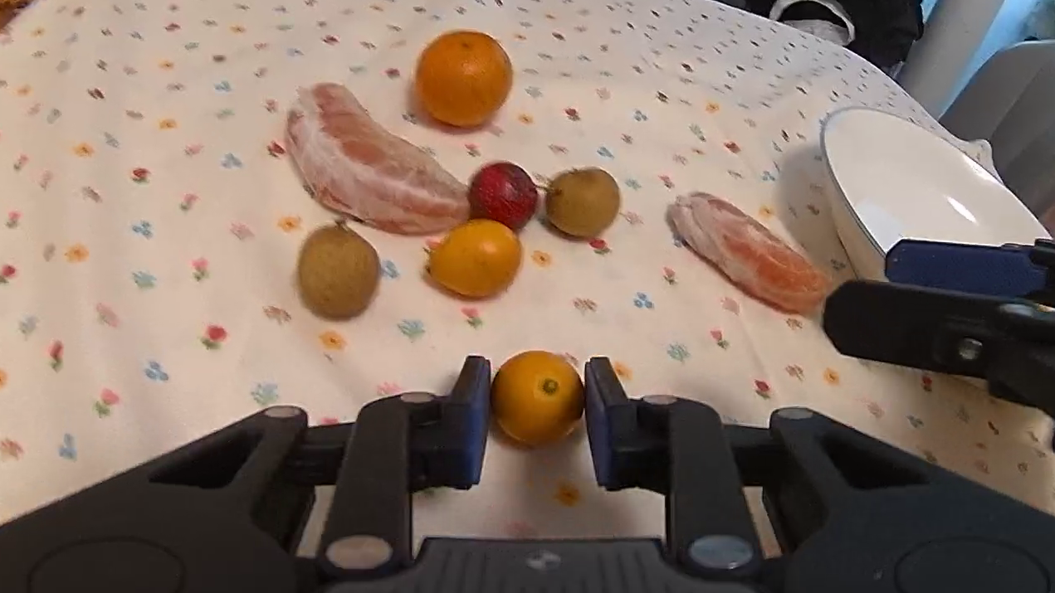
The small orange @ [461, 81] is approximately 4.0 centimeters in width.
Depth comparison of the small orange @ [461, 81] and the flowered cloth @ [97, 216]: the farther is the small orange.
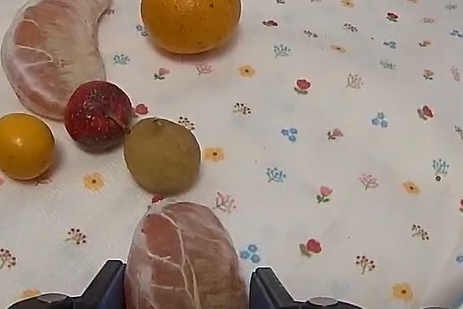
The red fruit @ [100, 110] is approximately 2.5 centimeters in width.
